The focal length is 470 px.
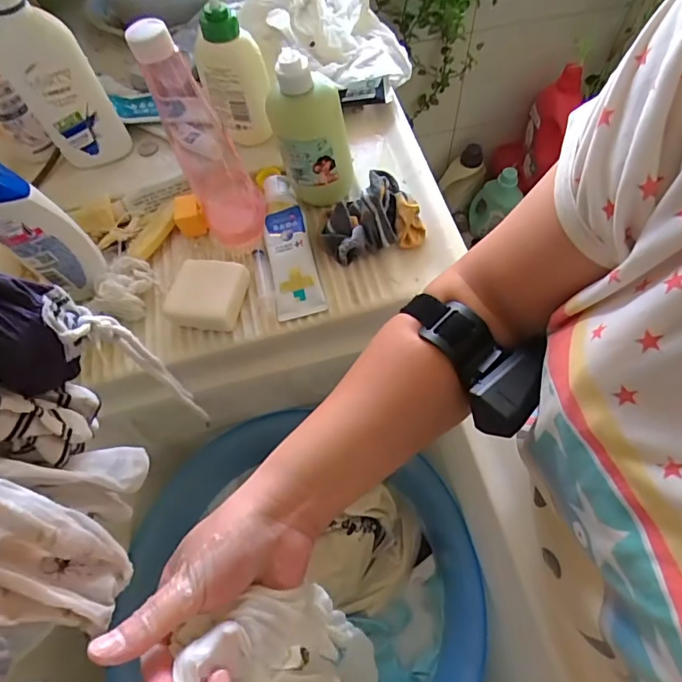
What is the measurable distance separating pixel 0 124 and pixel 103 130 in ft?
0.360

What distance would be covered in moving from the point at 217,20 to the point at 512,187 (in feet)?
4.058

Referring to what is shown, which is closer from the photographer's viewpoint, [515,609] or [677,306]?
[677,306]

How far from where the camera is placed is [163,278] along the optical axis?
0.494m

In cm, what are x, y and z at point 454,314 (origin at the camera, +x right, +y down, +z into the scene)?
(7.6, -1.8, 30.9)

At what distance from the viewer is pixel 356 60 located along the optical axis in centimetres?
54.6

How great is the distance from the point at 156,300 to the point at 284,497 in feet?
0.946

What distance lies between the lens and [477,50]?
49.61 inches

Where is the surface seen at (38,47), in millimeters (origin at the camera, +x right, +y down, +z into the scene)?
(-276, -270, 428)

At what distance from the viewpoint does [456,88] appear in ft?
4.289

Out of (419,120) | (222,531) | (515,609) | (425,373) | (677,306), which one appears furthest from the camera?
(419,120)

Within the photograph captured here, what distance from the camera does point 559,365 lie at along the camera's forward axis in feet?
0.840

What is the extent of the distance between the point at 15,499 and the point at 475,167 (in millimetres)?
1627

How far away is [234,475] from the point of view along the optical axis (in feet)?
1.986

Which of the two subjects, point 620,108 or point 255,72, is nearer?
point 620,108

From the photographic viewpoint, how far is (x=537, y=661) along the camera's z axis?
1.357 ft

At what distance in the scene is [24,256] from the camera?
1.415 ft

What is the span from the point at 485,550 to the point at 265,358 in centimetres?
29.8

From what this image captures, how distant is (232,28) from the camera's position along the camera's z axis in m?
0.449

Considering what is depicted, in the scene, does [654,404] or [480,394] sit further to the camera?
[480,394]

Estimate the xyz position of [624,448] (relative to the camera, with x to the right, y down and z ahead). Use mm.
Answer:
(135, 51, 219)

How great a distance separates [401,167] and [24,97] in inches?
15.53

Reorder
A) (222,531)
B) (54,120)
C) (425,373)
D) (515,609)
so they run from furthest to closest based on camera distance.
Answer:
(54,120) → (515,609) → (425,373) → (222,531)
